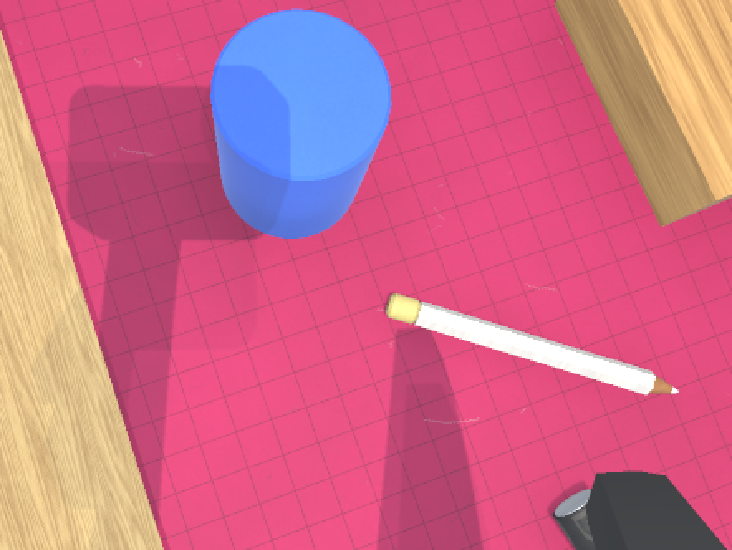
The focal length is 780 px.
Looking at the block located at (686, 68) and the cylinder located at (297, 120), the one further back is the block.
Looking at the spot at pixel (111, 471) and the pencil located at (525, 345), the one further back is the spot at pixel (111, 471).
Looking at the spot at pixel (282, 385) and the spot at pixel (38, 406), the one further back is the spot at pixel (38, 406).
